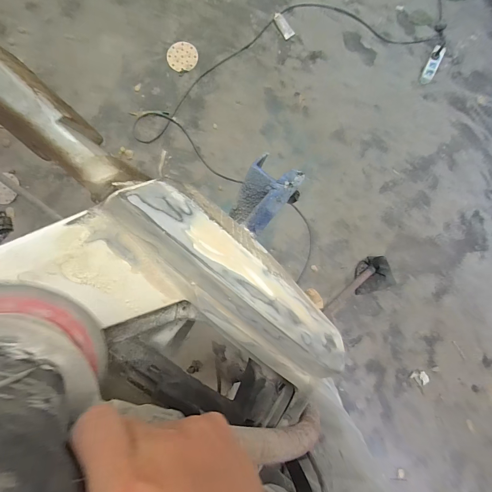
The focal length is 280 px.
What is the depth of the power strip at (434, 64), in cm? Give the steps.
Endpoints: (442, 45), (422, 84)
Physical size ≈ 21.3 cm
Size in the image = √((442 − 422)² + (84 − 45)²) = 44 px
Depth = focal length × physical size ÷ size in the image = 280 × 21.3 ÷ 44 = 135.5 cm
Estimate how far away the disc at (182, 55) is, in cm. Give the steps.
Endpoints: (166, 57), (198, 57)
Physical size ≈ 15.4 cm
Size in the image = 198 − 166 = 32 px
Depth = focal length × physical size ÷ size in the image = 280 × 15.4 ÷ 32 = 134.8 cm
